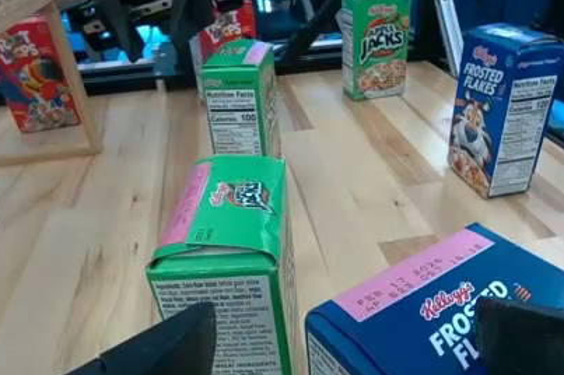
Query: Is the breadth of the blue box located at <512, 58> smaller than 2 inches?
Result: No.
Query: Along whichever side is longest, how long is the blue box located at <512, 58>? Tell me briefly.
Result: My estimate is 5.1 inches.
Query: Hey, which is nearer the camera, the green cereal box located at <375, 25> or the blue box located at <512, 58>? Tell me briefly.
Result: The blue box, it seems.
Query: Tell me the distance from the viewpoint to the red cereal box located at <21, 53>. Tell me briefly.
Result: Estimated at 20.1 inches.
